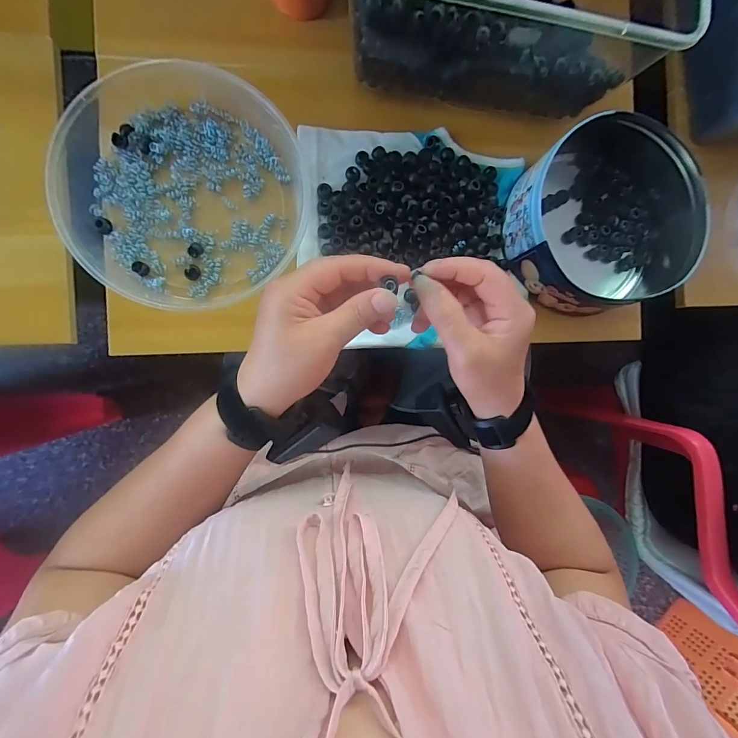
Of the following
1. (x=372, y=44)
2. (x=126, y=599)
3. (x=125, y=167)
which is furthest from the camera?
(x=125, y=167)

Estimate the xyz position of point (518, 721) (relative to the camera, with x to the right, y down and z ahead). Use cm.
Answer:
(7.3, 17.1, 17.9)

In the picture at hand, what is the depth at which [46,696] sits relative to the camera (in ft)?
0.549

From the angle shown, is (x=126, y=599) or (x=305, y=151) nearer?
(x=126, y=599)

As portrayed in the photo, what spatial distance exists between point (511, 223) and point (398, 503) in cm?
31.3

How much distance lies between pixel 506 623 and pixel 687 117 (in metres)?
0.659

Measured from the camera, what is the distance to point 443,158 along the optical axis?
41.2 cm

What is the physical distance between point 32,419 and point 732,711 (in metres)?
1.469

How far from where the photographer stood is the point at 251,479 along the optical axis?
0.435 metres

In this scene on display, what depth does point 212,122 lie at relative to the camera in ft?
1.285

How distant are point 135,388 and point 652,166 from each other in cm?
101.6

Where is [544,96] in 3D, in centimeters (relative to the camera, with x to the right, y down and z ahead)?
(18.2, -28.0, 39.0)

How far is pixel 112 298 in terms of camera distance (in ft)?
1.290

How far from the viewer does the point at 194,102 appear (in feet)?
1.260

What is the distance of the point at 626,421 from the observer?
634 mm

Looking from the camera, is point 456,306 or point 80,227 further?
point 80,227

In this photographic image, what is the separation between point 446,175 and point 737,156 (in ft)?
1.383

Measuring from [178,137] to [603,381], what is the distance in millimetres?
752

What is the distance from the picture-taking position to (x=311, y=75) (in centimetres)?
43.7

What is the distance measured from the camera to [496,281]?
262 mm

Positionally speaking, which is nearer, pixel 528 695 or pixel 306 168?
pixel 528 695

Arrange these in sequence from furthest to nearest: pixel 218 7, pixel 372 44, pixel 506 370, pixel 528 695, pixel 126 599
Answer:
pixel 218 7, pixel 372 44, pixel 506 370, pixel 126 599, pixel 528 695

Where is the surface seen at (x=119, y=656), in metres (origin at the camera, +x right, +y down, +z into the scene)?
(-0.126, 0.146, 0.192)
